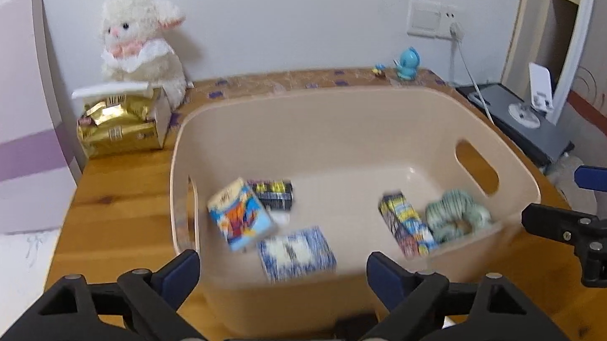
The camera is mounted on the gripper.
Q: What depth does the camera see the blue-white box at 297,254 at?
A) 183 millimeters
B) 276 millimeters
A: B)
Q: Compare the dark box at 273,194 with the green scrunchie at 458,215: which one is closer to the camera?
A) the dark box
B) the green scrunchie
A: B)
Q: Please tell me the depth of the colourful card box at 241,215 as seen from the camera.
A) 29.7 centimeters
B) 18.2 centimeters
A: A)
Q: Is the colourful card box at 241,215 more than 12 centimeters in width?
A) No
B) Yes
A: A)
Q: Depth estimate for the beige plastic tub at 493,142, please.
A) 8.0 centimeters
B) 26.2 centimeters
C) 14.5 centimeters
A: B)
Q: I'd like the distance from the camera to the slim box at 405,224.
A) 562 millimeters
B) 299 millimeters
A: B)
